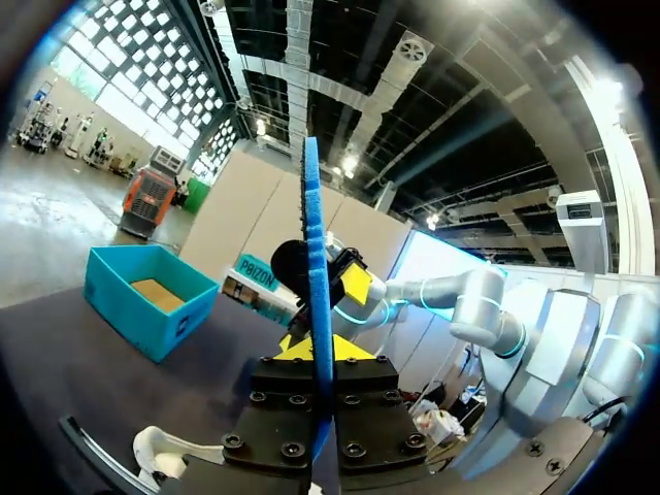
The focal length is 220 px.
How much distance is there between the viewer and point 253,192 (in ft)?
7.998

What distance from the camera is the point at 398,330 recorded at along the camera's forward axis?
2320 millimetres

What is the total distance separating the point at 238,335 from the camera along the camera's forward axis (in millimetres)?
702

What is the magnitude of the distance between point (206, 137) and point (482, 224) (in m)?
10.134

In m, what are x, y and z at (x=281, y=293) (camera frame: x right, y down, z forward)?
(-0.432, 0.373, 1.953)

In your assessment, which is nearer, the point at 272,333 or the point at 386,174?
the point at 272,333

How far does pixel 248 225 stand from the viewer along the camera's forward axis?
95.65 inches

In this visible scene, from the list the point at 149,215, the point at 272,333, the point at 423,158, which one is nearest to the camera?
the point at 272,333

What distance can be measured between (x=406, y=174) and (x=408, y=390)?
5.510 metres

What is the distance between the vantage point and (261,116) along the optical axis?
6.800m

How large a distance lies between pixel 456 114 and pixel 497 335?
15.805 feet

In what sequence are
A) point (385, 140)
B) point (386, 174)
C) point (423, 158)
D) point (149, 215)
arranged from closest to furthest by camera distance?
1. point (149, 215)
2. point (423, 158)
3. point (385, 140)
4. point (386, 174)

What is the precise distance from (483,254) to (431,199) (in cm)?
282.8

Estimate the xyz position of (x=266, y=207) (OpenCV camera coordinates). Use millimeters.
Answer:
(-717, -527, 2444)

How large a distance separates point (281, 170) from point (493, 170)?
4.946 meters

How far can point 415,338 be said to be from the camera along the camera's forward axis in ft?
7.625

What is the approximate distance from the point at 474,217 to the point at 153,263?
301.22 inches

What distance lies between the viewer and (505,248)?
5.509 metres

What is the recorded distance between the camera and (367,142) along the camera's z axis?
549.0cm

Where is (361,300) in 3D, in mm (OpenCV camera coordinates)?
(29, 41, 183)

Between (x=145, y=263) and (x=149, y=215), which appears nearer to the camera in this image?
(x=145, y=263)

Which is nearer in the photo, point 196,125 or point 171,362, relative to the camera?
point 171,362

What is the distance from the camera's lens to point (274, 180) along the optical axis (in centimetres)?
243.8
